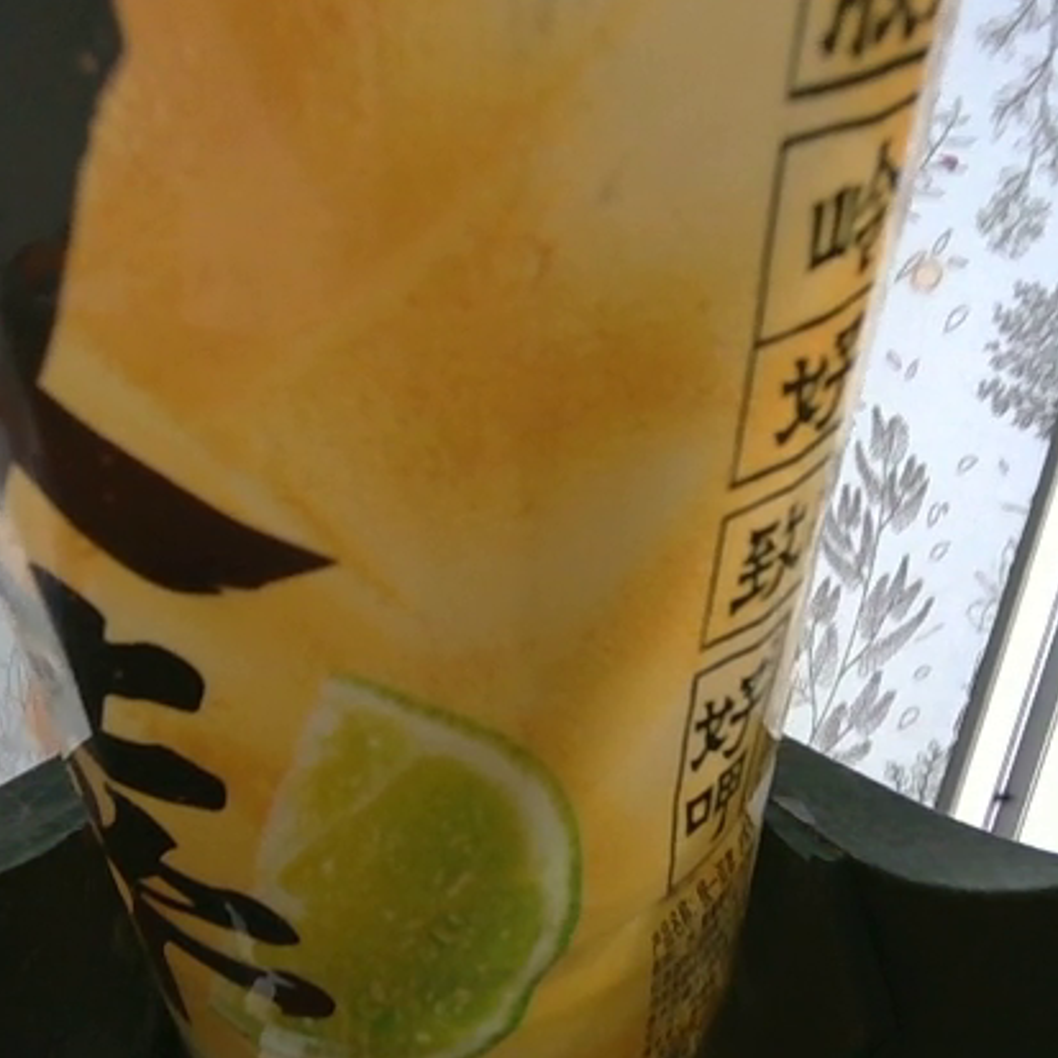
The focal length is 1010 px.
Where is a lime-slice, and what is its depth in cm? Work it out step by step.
Pixel: (418, 862)
Edges: (262, 849), (561, 949)
Size in pixels = sqrt((561 - 262)^2 + (949 - 849)^2) = 315 px
Real size: about 2.3 cm
Distance from the camera = focal length * real size / size in pixels = 1010 * 2.3 / 315 = 7.4 cm
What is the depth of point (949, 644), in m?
0.28
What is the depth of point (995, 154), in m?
0.27
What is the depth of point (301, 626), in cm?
5.8
